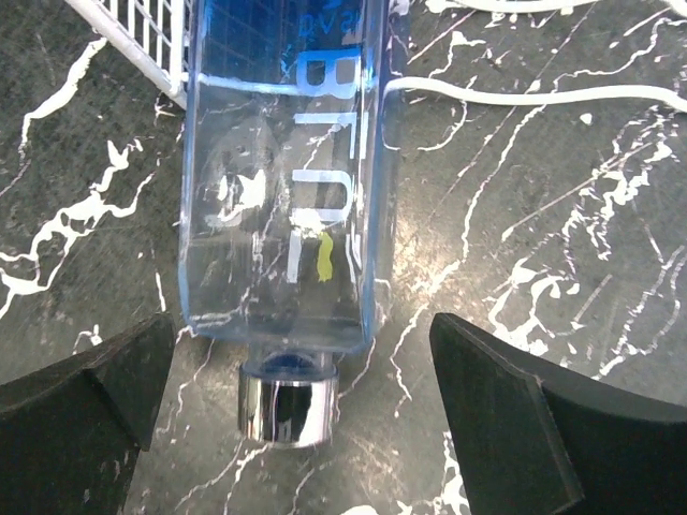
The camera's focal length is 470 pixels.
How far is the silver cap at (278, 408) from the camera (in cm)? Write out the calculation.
Actual size ~ 3.1 cm
Edge pixels: (239, 406), (333, 413)
Apparent size = sqrt((333 - 239)**2 + (413 - 406)**2) = 94 px
Depth = focal length * actual size / apparent size = 470 * 3.1 / 94 = 15.5 cm
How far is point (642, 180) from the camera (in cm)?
20.4
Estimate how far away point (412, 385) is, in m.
0.209
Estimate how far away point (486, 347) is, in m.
0.108
